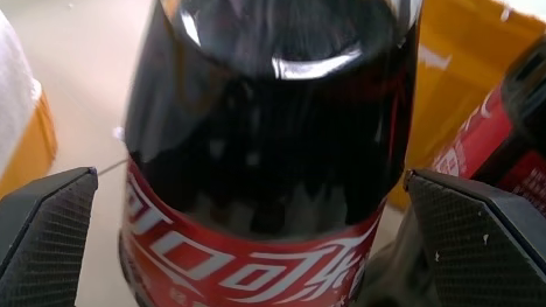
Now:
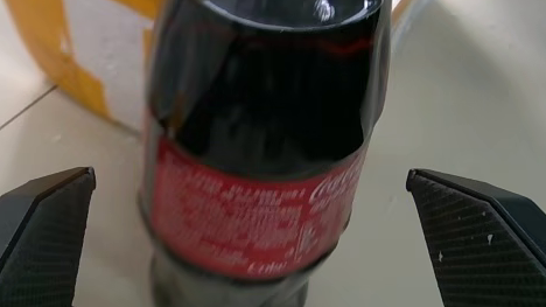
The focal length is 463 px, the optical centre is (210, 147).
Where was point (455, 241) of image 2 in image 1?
on the gripper
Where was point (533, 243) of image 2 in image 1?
on the gripper
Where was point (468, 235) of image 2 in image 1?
on the gripper
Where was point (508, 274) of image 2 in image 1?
on the gripper
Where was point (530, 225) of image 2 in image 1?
on the gripper
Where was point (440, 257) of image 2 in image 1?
on the gripper
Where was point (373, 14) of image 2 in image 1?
on the gripper
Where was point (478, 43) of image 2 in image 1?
out of view
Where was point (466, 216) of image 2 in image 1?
on the gripper
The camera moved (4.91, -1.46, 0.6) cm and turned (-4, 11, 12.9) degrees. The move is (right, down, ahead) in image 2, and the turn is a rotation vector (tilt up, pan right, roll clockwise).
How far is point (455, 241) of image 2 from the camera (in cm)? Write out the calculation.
Same point in image 1: it moves with the camera, so can't triangulate
Estimated depth ≈ 8.5 cm
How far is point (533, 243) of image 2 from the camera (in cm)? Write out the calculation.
Same point in image 1: it moves with the camera, so can't triangulate
Estimated depth ≈ 6.7 cm
